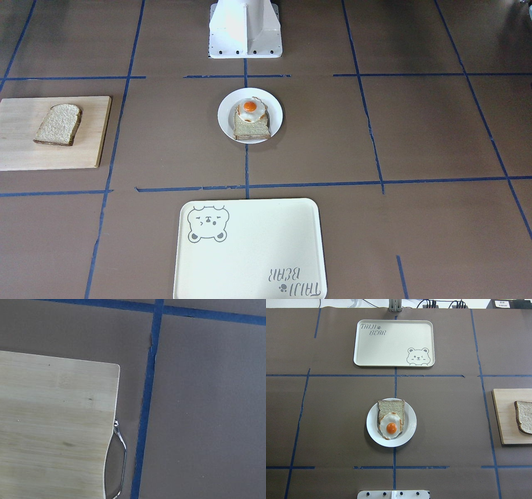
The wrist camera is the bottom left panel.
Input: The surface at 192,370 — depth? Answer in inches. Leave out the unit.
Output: 12.8
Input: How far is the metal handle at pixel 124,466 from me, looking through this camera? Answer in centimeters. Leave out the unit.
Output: 32.3
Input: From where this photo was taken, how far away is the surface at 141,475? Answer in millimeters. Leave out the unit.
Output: 324
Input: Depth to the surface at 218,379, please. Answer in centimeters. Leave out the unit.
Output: 32.7
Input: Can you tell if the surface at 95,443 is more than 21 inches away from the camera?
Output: no
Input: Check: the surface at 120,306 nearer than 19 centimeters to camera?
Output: no
